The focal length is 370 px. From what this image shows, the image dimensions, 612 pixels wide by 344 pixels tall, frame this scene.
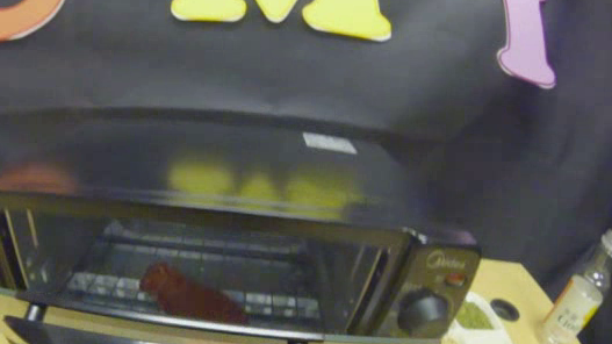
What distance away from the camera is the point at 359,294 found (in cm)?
23.8

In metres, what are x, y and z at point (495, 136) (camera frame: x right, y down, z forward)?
(0.383, -0.102, 0.670)

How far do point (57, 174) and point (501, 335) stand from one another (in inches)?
19.93

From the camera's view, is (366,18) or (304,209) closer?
(304,209)

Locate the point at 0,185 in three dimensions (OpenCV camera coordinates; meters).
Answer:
(-0.188, -0.001, 0.179)

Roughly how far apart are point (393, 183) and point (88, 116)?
500 millimetres

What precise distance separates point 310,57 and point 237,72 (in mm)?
122

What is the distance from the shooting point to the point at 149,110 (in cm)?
56.1

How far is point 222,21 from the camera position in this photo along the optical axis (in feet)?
1.822

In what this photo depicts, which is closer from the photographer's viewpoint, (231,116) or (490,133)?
(231,116)

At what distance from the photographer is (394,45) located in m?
0.607

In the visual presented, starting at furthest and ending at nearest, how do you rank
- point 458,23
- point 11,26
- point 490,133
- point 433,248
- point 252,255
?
point 490,133 > point 458,23 > point 11,26 > point 252,255 > point 433,248

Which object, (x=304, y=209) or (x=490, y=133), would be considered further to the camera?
(x=490, y=133)

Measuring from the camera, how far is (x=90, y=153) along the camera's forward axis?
0.261 metres

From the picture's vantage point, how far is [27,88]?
49.9cm

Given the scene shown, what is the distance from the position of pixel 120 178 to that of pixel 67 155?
0.086 metres

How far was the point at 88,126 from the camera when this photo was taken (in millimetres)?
544

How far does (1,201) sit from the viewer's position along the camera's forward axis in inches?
6.77

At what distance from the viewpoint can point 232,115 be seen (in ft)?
1.935

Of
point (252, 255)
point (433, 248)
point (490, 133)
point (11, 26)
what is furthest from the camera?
point (490, 133)

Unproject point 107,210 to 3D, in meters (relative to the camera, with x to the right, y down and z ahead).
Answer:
(-0.106, 0.021, 0.181)

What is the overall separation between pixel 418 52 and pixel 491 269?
1.406 feet

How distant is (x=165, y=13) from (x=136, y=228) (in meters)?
0.405
